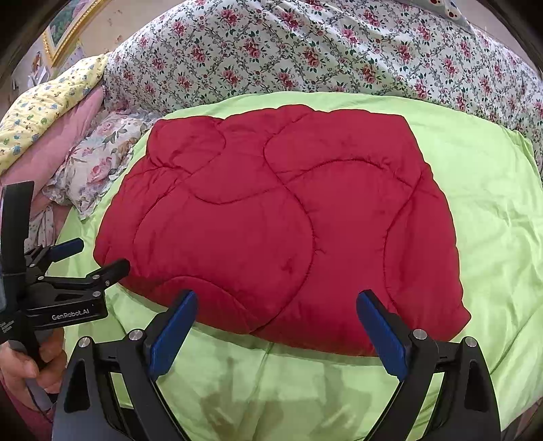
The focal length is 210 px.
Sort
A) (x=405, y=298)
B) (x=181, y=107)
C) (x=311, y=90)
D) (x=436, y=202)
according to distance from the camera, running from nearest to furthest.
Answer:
(x=405, y=298)
(x=436, y=202)
(x=311, y=90)
(x=181, y=107)

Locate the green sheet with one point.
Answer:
[492, 210]

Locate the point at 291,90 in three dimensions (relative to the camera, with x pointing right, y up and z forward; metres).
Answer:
(0.042, 0.377, 0.459)

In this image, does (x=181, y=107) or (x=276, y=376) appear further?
(x=181, y=107)

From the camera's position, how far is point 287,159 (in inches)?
8.43

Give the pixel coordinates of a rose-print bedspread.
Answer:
(322, 54)

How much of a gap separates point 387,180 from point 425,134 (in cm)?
27.2

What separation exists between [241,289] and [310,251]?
0.213 ft

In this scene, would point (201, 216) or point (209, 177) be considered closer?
point (201, 216)

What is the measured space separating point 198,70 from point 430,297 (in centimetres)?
66.7

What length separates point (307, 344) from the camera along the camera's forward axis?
0.165 metres

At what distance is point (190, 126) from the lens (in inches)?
11.54

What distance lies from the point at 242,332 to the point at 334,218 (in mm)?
139

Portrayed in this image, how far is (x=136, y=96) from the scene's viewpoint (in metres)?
0.491

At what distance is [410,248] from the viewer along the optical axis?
153mm

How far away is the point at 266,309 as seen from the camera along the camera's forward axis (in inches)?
6.40

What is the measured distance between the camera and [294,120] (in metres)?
0.264

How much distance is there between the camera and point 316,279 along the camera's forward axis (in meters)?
0.157

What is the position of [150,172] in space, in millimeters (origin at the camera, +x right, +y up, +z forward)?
(-192, 92, 272)

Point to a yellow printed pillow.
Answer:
(44, 109)
